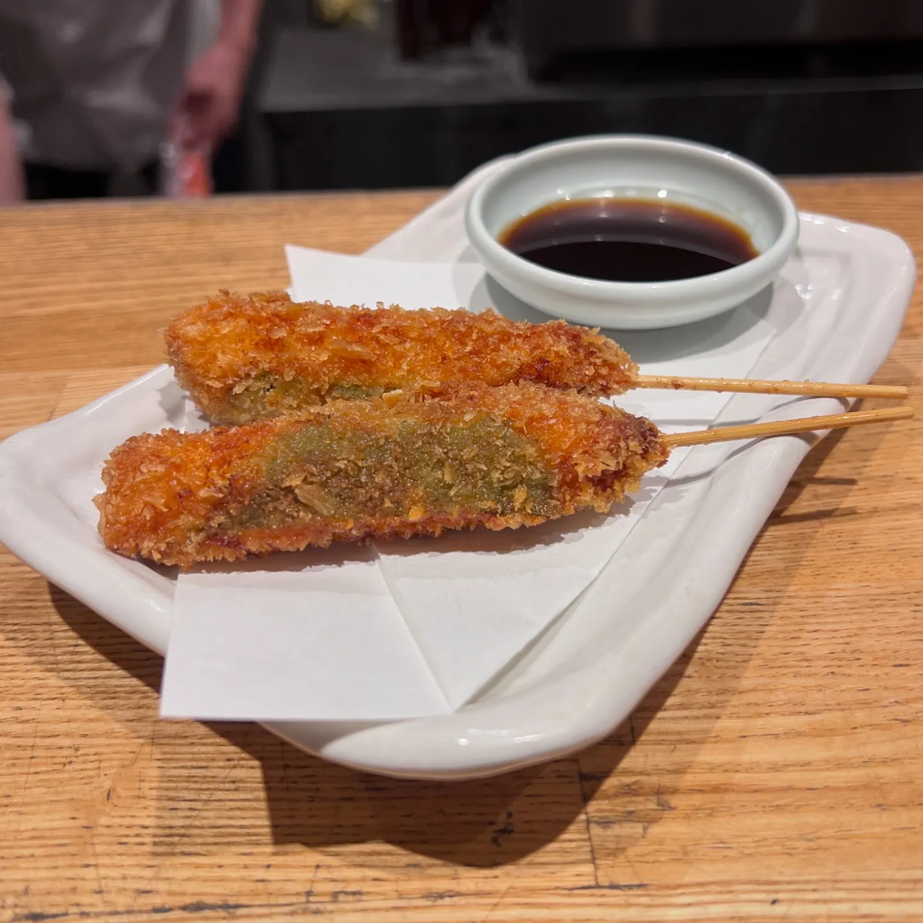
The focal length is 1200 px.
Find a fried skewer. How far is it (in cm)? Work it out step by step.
Pixel: (390, 473)
Endpoints: (96, 500), (910, 411)
Size in pixels = sqrt((910 - 96)^2 + (500 - 411)^2) = 819 px
Real size ≈ 16.9 cm
Distance from the camera = focal length * real size / size in pixels = 1200 * 16.9 / 819 = 24.8 cm
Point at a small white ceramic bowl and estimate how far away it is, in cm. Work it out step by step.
Pixel: (645, 182)
Endpoints: (465, 220), (797, 229)
Size in pixels = sqrt((797 - 465)^2 + (229 - 220)^2) = 332 px
Real size ≈ 8.9 cm
Distance from the camera = focal length * real size / size in pixels = 1200 * 8.9 / 332 = 32.2 cm
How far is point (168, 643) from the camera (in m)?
0.228
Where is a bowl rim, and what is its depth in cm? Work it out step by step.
Pixel: (634, 289)
Endpoints: (465, 220), (797, 222)
Size in pixels = sqrt((797 - 465)^2 + (222 - 220)^2) = 332 px
Real size ≈ 8.3 cm
Distance from the camera = focal length * real size / size in pixels = 1200 * 8.3 / 332 = 30.0 cm
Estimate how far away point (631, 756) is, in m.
0.233
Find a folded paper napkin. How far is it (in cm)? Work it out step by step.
Pixel: (420, 583)
Endpoints: (199, 717), (752, 311)
Size in pixels = sqrt((752 - 199)^2 + (717 - 311)^2) = 686 px
Real size ≈ 13.8 cm
Distance from the camera = focal length * real size / size in pixels = 1200 * 13.8 / 686 = 24.1 cm
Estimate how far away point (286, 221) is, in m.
0.378
